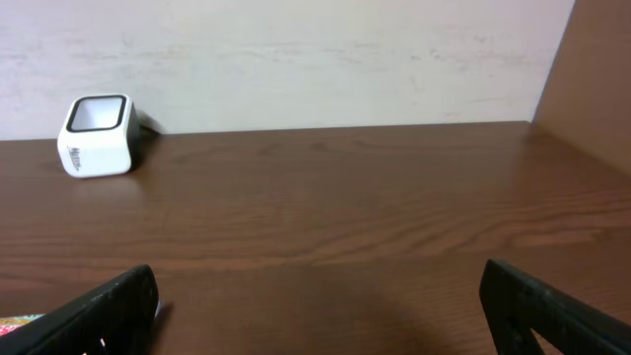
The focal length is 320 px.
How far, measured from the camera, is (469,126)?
0.603 m

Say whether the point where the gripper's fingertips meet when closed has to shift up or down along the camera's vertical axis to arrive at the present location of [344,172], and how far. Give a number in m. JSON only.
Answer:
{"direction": "up", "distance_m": 0.041}

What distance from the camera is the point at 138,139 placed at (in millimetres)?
520

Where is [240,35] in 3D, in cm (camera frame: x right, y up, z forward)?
(-11.4, 22.2, 50.0)

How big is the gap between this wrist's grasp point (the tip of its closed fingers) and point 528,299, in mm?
55

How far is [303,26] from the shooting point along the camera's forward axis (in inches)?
19.69

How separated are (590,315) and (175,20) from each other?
0.560 m

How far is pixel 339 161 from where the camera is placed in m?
0.491

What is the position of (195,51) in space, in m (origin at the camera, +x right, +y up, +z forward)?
(-0.186, 0.198, 0.507)

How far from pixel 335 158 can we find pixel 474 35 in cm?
31.3

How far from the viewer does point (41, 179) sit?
44.3 centimetres

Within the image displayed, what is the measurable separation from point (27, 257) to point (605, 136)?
767 mm

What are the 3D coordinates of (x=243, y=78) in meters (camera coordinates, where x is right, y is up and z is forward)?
(-0.117, 0.164, 0.535)

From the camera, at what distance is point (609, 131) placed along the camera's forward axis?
0.476 m

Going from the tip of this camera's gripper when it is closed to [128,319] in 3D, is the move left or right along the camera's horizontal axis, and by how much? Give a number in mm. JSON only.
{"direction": "left", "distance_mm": 46}

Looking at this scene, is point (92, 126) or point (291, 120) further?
point (291, 120)

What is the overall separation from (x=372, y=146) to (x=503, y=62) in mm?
279

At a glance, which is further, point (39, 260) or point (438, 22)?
point (438, 22)

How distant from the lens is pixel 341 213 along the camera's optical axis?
0.382 meters

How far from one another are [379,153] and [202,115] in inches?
12.32

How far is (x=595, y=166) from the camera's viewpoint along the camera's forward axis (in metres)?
0.478

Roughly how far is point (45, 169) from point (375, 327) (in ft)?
1.676

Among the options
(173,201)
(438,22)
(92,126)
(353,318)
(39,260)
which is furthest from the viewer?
(438,22)

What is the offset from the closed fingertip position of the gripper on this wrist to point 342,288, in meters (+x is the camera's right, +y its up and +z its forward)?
(0.027, -0.067, 0.195)

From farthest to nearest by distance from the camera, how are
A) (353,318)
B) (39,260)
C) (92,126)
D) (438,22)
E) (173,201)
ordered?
1. (438,22)
2. (92,126)
3. (173,201)
4. (39,260)
5. (353,318)

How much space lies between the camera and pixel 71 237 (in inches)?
13.65

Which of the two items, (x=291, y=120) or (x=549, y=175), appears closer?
(x=549, y=175)
